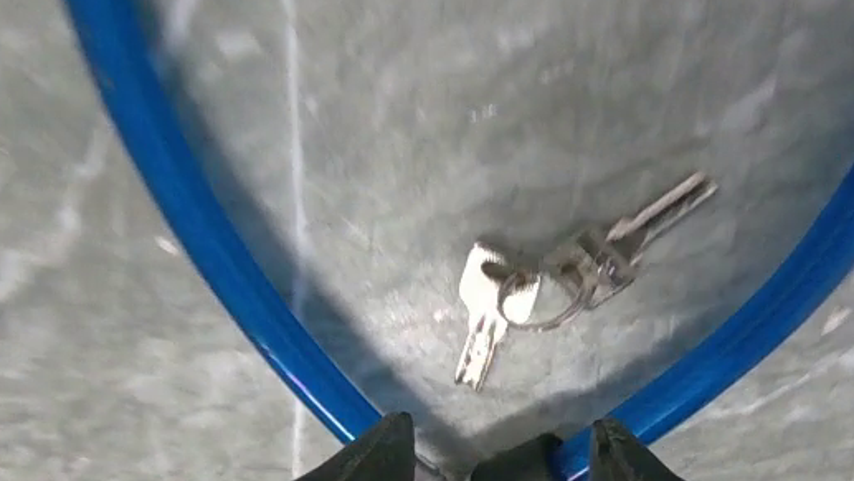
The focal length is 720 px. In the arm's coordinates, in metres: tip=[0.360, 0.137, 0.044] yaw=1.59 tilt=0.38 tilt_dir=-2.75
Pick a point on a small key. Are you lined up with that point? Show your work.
Small key: at (484, 268)
Where the gripper would land: (527, 347)
Error right in the picture: about -0.010 m
Error up in the picture: about 0.022 m
Picture right, in the arm's axes = (cos(yaw), sin(yaw)) = (cos(1.59), sin(1.59)) = (-0.019, 1.000)
Picture up, in the arm's axes = (-sin(yaw), cos(yaw)) = (-1.000, -0.019)
Move = error right * picture right + error up * picture up = -0.010 * (-0.019, 1.000) + 0.022 * (-1.000, -0.019) = (-0.022, -0.010) m
New position = tip + move = (0.360, 0.137) + (-0.022, -0.010) = (0.338, 0.127) m
Distance to move = sqrt((-0.022)^2 + (-0.010)^2) = 0.024 m
Lined up (within 0.02 m)? 0.024 >= 0.02, so no
